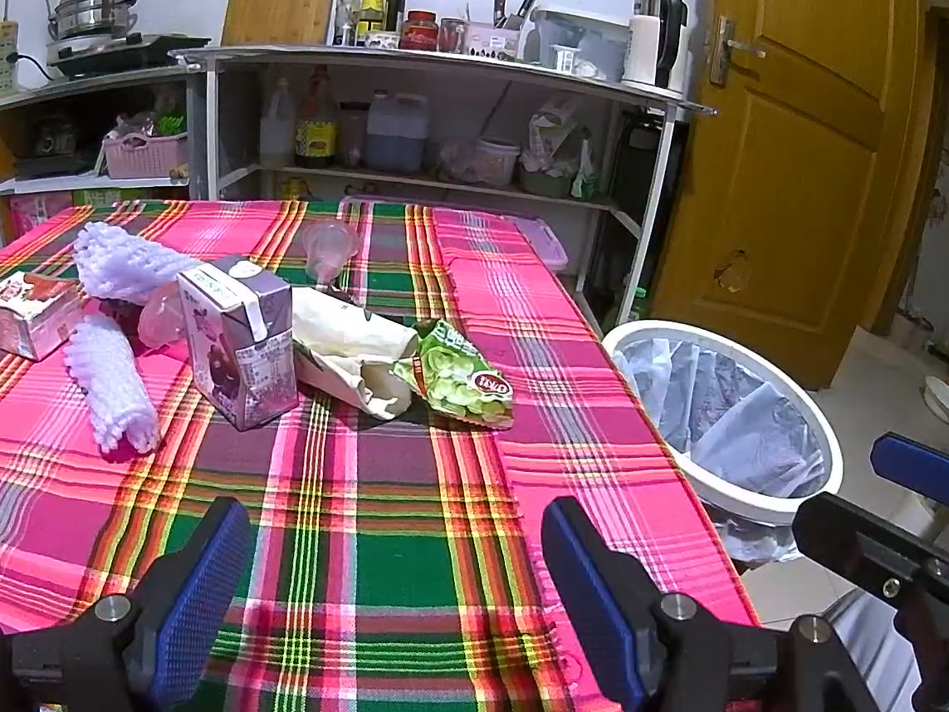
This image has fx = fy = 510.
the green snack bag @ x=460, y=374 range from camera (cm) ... 26
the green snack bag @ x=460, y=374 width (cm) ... 4
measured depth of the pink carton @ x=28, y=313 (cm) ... 27
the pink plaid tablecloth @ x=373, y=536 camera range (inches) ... 8
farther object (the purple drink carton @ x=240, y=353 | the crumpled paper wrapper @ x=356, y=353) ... crumpled paper wrapper
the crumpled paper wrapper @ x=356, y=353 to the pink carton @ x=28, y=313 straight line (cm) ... 22
